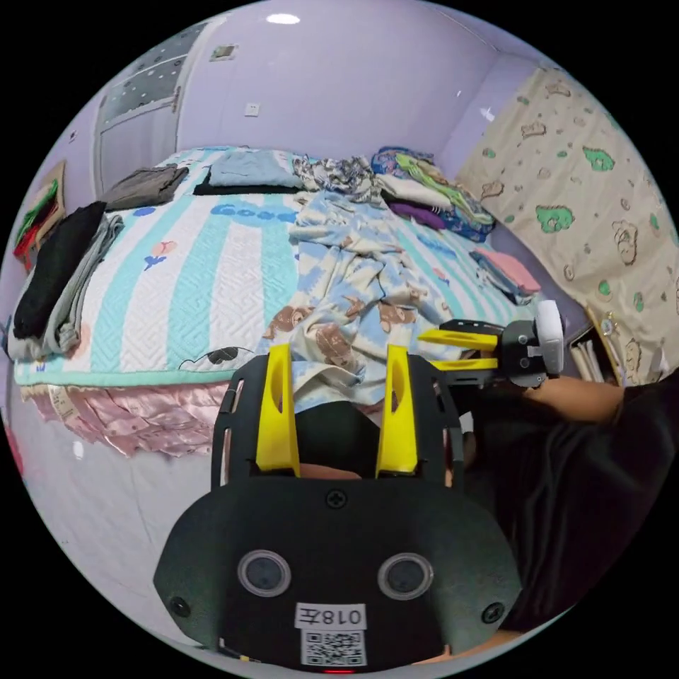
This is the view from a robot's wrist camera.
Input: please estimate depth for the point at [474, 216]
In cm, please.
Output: ~103.8 cm
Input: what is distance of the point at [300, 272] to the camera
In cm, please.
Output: ~37.0 cm
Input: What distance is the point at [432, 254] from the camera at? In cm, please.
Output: ~69.9 cm
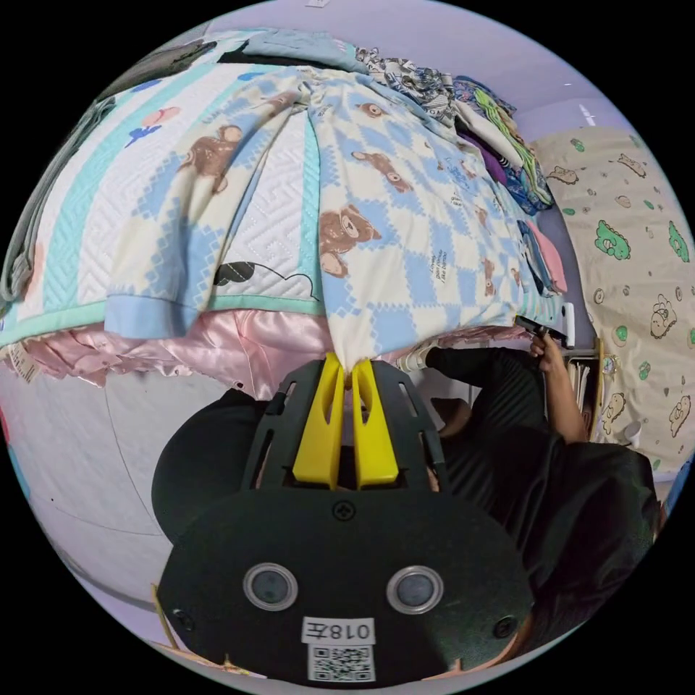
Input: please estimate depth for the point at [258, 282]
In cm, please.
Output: ~19.0 cm
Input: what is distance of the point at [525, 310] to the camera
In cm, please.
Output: ~60.8 cm
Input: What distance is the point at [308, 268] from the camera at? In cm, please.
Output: ~20.7 cm
